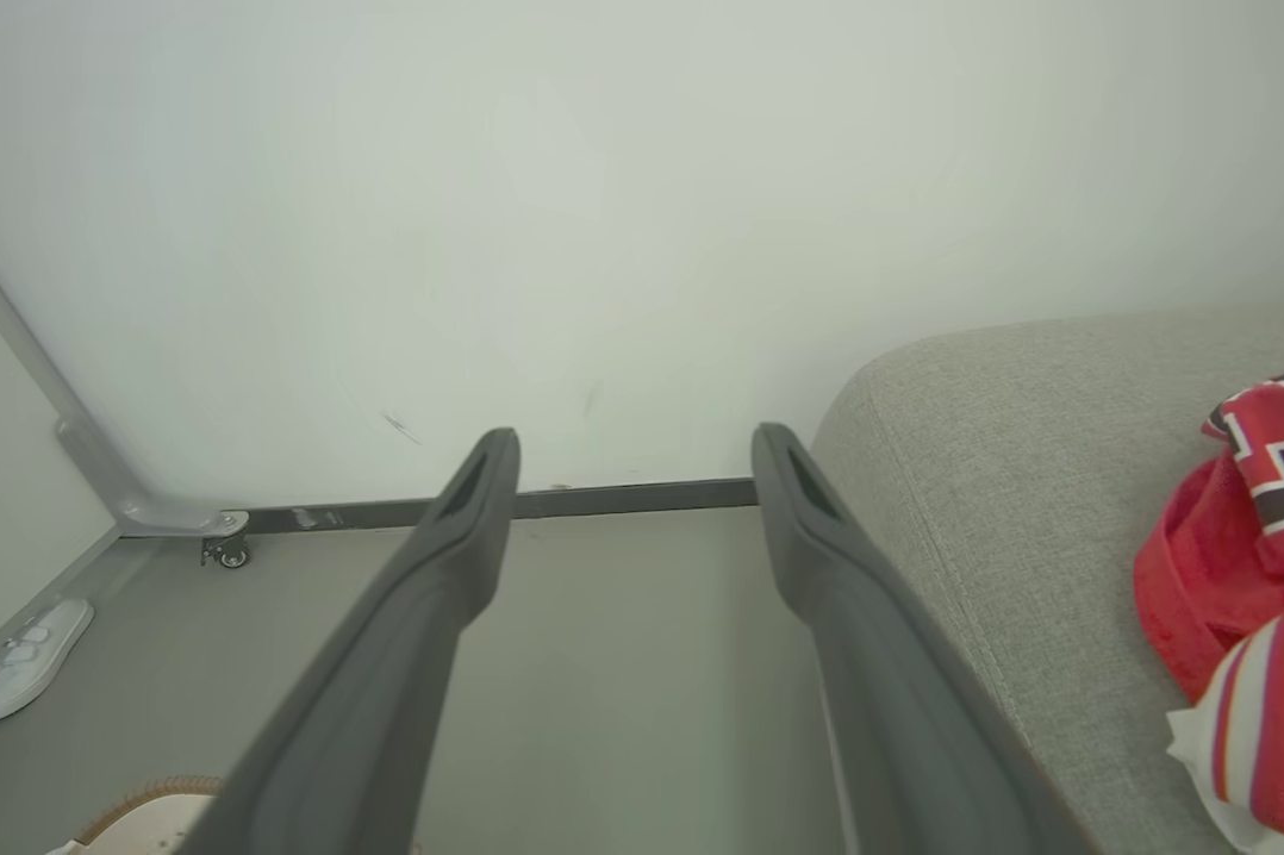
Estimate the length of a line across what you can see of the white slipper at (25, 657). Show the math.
Physical size ≈ 7.3 cm
Endpoints: (9, 638), (48, 683)
Size in pixels = √((48 - 9)² + (683 - 638)²) = 60 px
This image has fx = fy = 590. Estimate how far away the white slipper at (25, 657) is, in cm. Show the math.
Depth = focal length × physical size / size in pixels = 590 × 7.3 / 60 = 71.8 cm
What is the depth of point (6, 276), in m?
0.685
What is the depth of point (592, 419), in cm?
72.0
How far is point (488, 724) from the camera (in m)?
0.582
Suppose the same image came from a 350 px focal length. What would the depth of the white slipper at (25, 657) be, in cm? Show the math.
Depth = focal length × physical size / size in pixels = 350 × 7.3 / 60 = 42.6 cm
